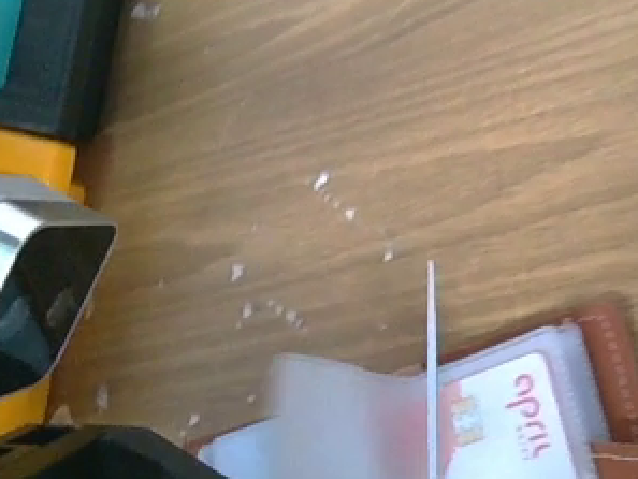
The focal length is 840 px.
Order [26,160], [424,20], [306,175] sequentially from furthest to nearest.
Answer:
1. [26,160]
2. [306,175]
3. [424,20]

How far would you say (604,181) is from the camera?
8.23 inches

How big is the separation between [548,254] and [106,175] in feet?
0.679

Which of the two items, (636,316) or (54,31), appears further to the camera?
(54,31)

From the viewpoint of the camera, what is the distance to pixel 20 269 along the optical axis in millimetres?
168

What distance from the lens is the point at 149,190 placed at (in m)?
0.338

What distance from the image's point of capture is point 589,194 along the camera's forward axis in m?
0.211

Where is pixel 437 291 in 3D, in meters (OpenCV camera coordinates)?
(0.034, 0.015, 0.237)

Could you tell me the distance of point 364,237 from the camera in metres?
0.259

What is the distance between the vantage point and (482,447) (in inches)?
7.97

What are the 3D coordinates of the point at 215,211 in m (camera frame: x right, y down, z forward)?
(-0.036, -0.010, 0.309)

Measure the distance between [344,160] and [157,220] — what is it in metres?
0.092

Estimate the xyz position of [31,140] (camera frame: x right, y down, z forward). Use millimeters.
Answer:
(-105, -36, 327)

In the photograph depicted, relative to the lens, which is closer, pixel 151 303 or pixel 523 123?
pixel 523 123

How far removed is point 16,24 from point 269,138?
117 mm

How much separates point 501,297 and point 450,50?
0.258 feet

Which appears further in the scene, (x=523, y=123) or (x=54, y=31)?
(x=54, y=31)

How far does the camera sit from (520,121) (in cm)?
23.0

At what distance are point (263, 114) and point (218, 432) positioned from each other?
0.110 metres

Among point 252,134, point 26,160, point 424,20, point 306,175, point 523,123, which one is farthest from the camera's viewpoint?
point 26,160

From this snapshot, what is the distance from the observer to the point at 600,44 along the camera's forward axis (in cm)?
21.8

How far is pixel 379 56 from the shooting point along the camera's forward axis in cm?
27.0

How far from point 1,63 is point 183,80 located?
6.7 centimetres
